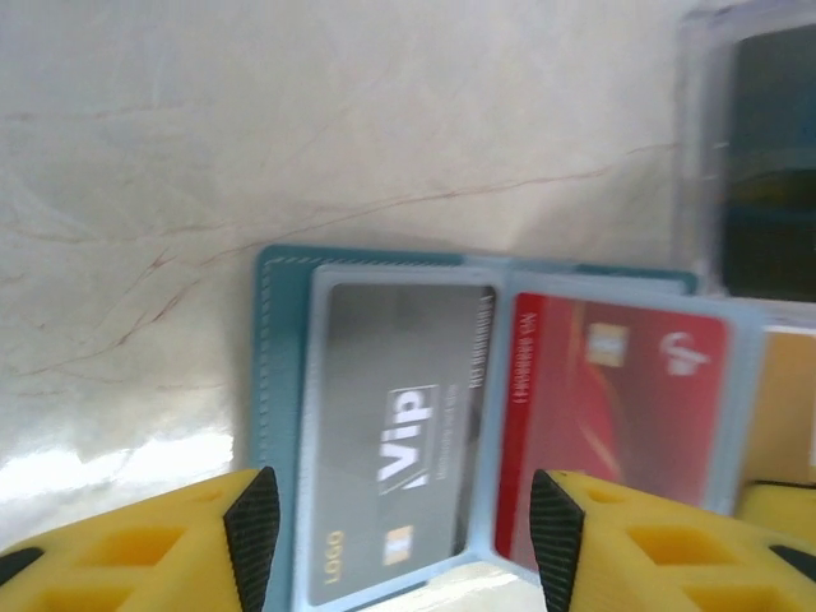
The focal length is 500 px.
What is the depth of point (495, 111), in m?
0.140
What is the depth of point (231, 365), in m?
0.122
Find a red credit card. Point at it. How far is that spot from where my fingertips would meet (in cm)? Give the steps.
Where the fingertips would meet: pixel (405, 497), depth ≈ 9.3 cm
Red credit card: pixel (616, 385), depth ≈ 13.1 cm
Ahead = object depth - fingertip depth = 13.1 - 9.3 = 3.8 cm
Right of the fingertips ≈ 5.6 cm
Down from the fingertips ≈ -1.5 cm
Distance = √(ahead² + right² + down²) = √(3.8² + 5.6² + (-1.5)²) = 6.9 cm
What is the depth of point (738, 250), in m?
0.183
